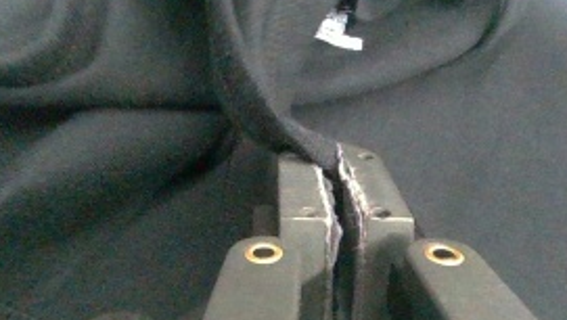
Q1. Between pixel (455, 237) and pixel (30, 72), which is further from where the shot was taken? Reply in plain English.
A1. pixel (455, 237)

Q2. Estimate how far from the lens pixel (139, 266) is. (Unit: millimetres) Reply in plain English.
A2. Roughly 111 millimetres from the viewpoint.

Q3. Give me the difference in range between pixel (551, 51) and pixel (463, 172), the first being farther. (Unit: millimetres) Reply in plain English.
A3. The gap is 42 millimetres.

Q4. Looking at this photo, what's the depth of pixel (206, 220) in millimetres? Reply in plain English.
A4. I'd say 126 millimetres.

